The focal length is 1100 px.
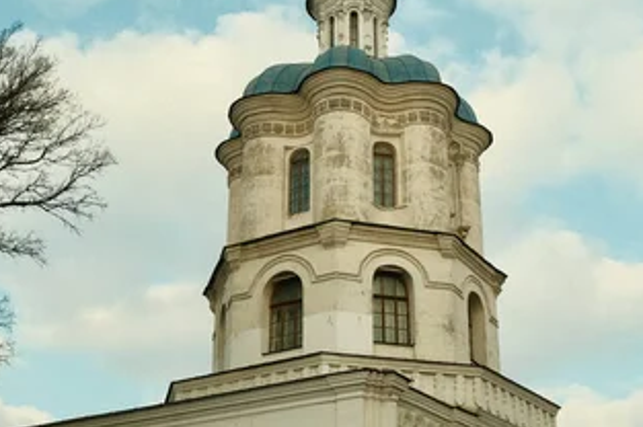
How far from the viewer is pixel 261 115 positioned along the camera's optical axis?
2730 cm

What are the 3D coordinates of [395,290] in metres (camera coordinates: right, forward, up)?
(1.66, 24.58, -1.73)

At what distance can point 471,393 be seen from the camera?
77.0 ft

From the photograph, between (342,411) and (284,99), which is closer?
(342,411)

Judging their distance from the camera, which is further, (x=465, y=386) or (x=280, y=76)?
(x=280, y=76)

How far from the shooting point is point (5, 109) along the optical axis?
51.0 ft

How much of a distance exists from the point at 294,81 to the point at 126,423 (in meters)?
9.47

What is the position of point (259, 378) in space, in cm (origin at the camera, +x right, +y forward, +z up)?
(-131, 2336, -352)

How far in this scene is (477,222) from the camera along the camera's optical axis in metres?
27.8

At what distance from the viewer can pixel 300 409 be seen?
70.8ft

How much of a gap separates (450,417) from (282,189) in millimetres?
7212

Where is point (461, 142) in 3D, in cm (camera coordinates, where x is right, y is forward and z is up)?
(363, 2857, 184)

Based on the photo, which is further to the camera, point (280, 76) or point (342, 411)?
point (280, 76)

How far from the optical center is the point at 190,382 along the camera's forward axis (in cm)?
2432

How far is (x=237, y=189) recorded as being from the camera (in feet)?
91.5

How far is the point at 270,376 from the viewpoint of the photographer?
23236 millimetres

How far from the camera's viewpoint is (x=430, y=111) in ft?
87.9

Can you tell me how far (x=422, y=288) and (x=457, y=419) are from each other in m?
3.22

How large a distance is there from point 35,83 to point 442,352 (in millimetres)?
11533

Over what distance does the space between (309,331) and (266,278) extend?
1961 mm

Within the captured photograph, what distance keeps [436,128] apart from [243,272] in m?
5.86
